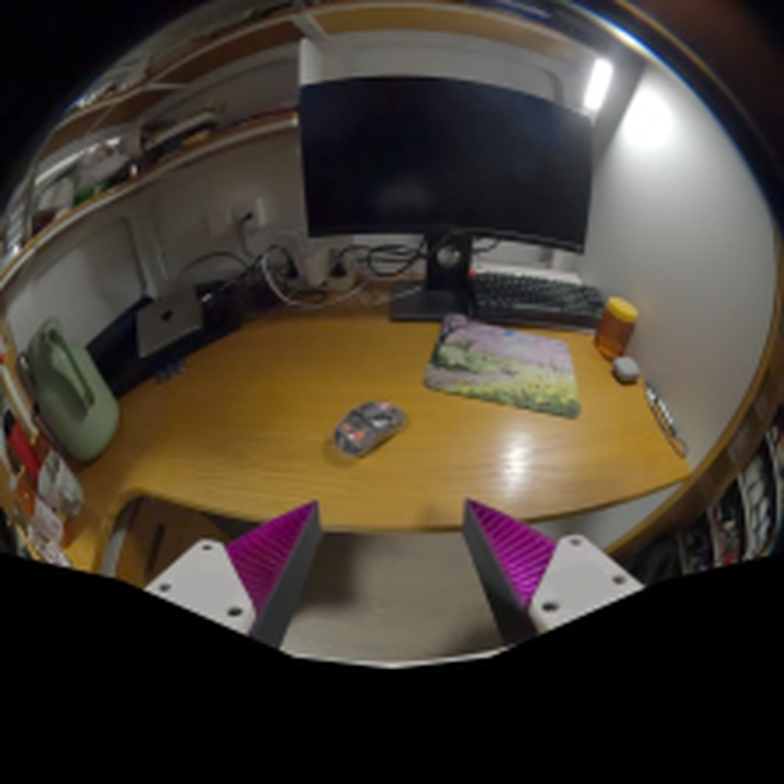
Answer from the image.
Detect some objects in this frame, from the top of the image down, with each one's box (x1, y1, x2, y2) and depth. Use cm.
1. black keyboard: [472, 273, 606, 329]; 59.0 cm
2. silver laptop: [136, 287, 203, 357]; 57.9 cm
3. orange pill bottle: [595, 298, 637, 360]; 49.7 cm
4. colorful mouse pad: [424, 315, 581, 416]; 51.3 cm
5. small white round object: [612, 357, 640, 385]; 46.8 cm
6. computer mouse: [332, 402, 406, 458]; 38.9 cm

